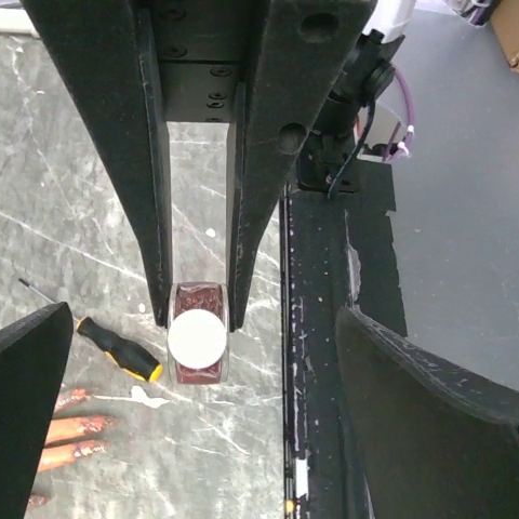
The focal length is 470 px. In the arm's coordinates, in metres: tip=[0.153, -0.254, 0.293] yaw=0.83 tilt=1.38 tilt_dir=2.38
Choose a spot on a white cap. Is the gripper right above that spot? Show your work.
White cap: at (196, 337)
Spot straight below the gripper: (203, 317)
Error right in the picture ~ -0.003 m
Error up in the picture ~ -0.015 m
Picture right, in the arm's axes = (cos(yaw), sin(yaw)) = (cos(0.83), sin(0.83)) = (0.675, 0.738)
Picture up, in the arm's axes = (-sin(yaw), cos(yaw)) = (-0.738, 0.675)
Move = error right * picture right + error up * picture up = -0.003 * (0.675, 0.738) + (-0.015) * (-0.738, 0.675) = (0.009, -0.012) m
Goal = tip + move = (0.153, -0.254) + (0.009, -0.012) = (0.162, -0.266) m
Distance to move = sqrt(0.009**2 + (-0.012)**2) = 0.015 m
Lined up (within 0.02 m)? 0.015 < 0.02, so yes
